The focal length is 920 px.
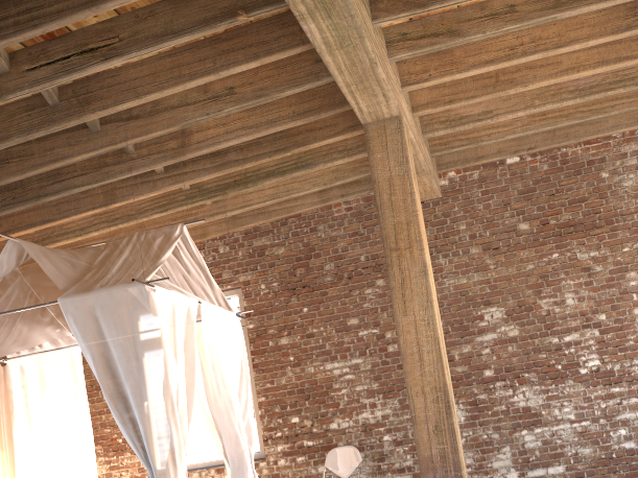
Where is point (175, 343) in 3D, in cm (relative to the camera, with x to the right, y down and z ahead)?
(-96, 70, 613)

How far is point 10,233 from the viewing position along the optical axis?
8.18 meters

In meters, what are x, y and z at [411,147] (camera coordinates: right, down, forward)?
(0.73, -0.71, 7.42)

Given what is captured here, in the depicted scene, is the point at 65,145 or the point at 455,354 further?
the point at 455,354

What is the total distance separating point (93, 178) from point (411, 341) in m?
2.93

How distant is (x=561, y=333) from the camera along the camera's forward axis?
28.4ft

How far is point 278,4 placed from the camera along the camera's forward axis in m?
5.35

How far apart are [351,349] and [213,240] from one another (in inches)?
73.8

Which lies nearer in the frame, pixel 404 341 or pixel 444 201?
pixel 404 341

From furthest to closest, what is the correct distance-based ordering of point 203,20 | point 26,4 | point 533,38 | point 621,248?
point 621,248
point 533,38
point 203,20
point 26,4

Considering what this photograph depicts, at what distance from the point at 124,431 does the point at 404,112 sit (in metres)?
3.02

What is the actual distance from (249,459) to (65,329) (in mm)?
1979

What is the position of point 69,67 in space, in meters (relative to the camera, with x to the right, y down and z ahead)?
(-1.49, -1.02, 5.60)

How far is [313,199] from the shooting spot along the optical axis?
9430mm

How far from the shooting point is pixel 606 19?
6676 mm

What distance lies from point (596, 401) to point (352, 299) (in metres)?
2.52

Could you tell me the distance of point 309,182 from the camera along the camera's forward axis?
885 cm

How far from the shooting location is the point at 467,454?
28.3 feet

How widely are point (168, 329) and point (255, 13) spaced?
2.12 metres

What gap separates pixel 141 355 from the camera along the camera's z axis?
230 inches

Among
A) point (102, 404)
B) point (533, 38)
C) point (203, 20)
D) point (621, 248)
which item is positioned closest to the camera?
point (203, 20)

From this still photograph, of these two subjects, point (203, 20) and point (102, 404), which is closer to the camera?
point (203, 20)

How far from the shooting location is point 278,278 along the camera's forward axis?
30.9 feet
